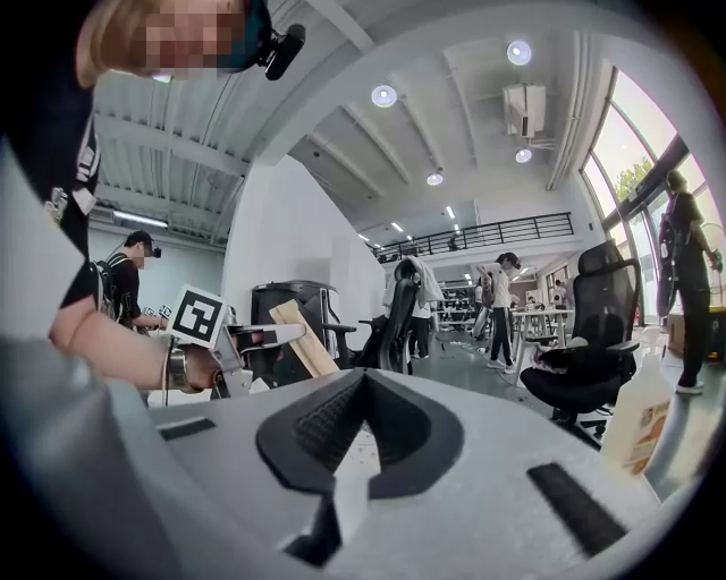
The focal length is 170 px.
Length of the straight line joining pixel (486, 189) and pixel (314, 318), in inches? Somewhere around 265.7 inches.
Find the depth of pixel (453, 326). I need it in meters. Estimated at 5.393 meters.
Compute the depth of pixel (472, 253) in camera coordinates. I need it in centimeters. It's 483.7 centimeters away.
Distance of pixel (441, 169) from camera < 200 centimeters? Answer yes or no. No
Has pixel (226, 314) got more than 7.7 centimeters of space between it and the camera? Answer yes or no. Yes
